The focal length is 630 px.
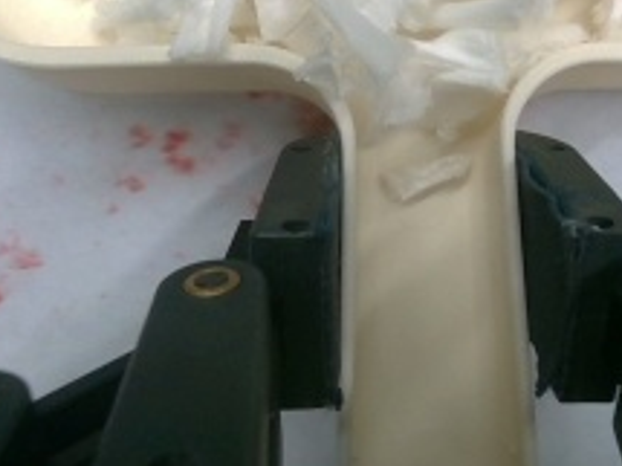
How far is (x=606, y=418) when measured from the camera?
104 millimetres

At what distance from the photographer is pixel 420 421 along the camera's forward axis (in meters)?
0.090

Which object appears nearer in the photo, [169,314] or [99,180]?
[169,314]

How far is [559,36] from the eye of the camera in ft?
0.306

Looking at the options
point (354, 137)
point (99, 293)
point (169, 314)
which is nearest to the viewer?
point (169, 314)

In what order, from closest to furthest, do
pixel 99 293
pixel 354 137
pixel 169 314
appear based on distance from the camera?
pixel 169 314, pixel 354 137, pixel 99 293

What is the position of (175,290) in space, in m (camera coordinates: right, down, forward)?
(-0.014, 0.006, 0.067)

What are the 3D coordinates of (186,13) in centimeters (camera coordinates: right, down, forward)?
(-1.8, -3.2, 9.3)

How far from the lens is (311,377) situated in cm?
7.3

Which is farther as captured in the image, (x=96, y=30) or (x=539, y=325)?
(x=96, y=30)

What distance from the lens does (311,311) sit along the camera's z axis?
0.231 ft

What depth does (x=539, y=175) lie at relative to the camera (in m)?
0.080

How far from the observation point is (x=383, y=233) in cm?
9.5

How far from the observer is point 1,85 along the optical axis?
0.126 meters

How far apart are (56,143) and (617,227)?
3.95 inches

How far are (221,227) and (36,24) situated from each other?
0.045 meters

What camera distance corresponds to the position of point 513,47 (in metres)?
0.090

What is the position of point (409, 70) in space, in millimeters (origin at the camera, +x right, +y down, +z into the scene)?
(14, -24, 90)

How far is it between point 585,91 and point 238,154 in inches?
2.56

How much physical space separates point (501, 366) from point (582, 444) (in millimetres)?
32

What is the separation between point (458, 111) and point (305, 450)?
2.49 inches

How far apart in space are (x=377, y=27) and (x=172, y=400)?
5.9cm
